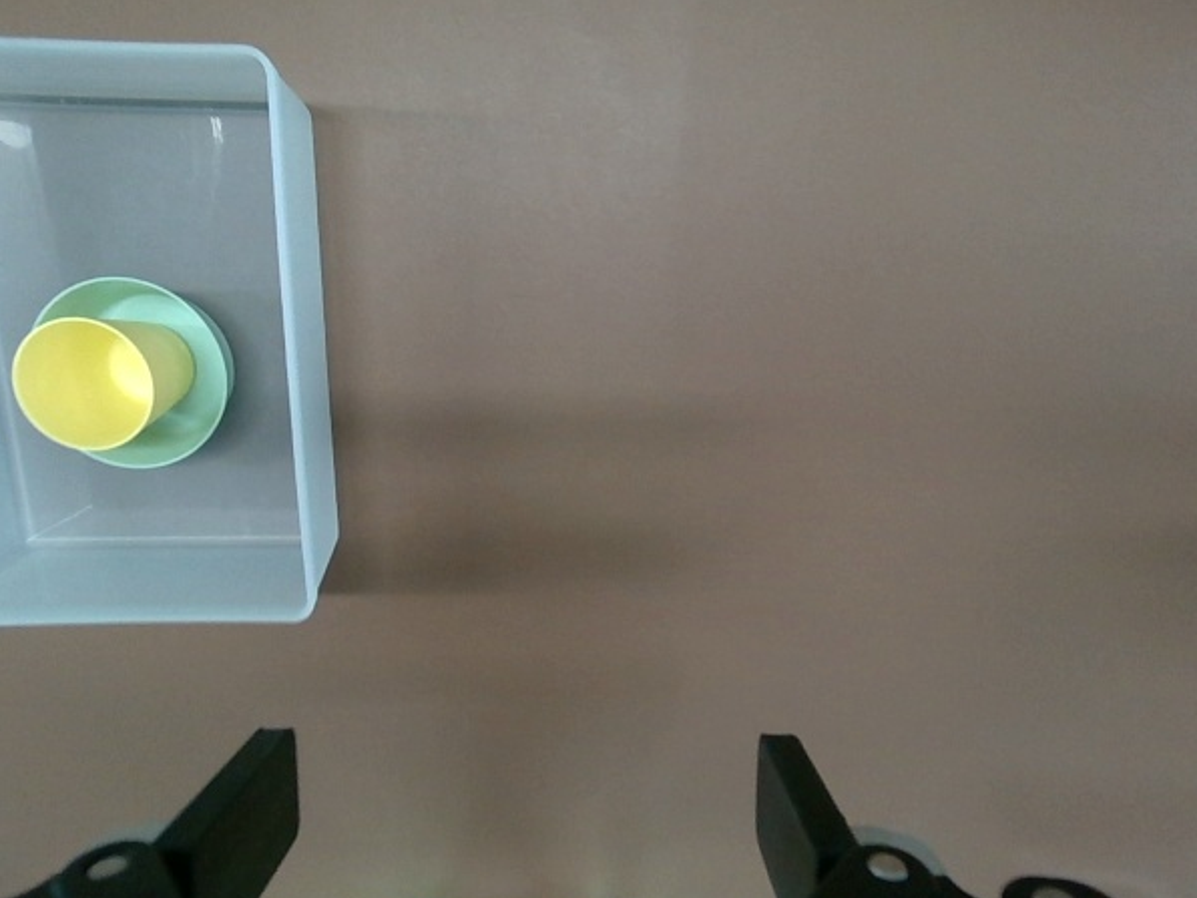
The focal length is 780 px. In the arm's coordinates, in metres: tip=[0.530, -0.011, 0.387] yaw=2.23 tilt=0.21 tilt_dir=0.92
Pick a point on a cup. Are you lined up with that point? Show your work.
Cup: at (95, 380)
Going straight down, the gripper lands at: (534, 378)
Gap right in the image ≈ -0.258 m
Gap up in the image ≈ 0.021 m
Image right, in the arm's axes = (cos(yaw), sin(yaw)) = (cos(2.23), sin(2.23)) = (-0.612, 0.790)
Image up, in the arm's axes = (-sin(yaw), cos(yaw)) = (-0.790, -0.612)
Move = gap right · image right + gap up · image up = -0.258 · (-0.612, 0.790) + 0.021 · (-0.790, -0.612) = (0.141, -0.217) m
Goal = tip + move = (0.530, -0.011) + (0.141, -0.217) = (0.671, -0.228) m
Length of the move = √(0.141² + (-0.217)²) = 0.259 m
Lined up (within 0.02 m)? 0.259 ≥ 0.02, so no
